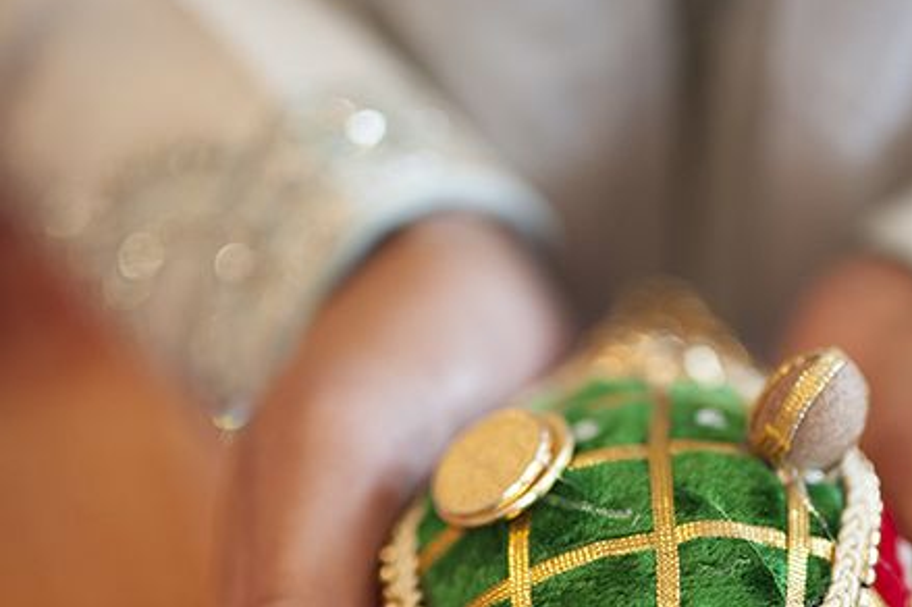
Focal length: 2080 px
So how long's the gold coin at pixel <501, 466>? No need to be exact. The overall length of the gold coin at pixel <501, 466> works out to 3 centimeters.
nearer the camera? the gold coin at pixel <501, 466> or the embroidered cuff at pixel <271, 229> Looking at the gold coin at pixel <501, 466> and the embroidered cuff at pixel <271, 229>, the camera sits closer to the gold coin.
Not the pixel distance, the real one: how far is the embroidered cuff at pixel <271, 229> from the gold coin at pixel <501, 466>? No need to be exact. The distance separating the embroidered cuff at pixel <271, 229> and the gold coin at pixel <501, 466> is roughly 11 centimeters.
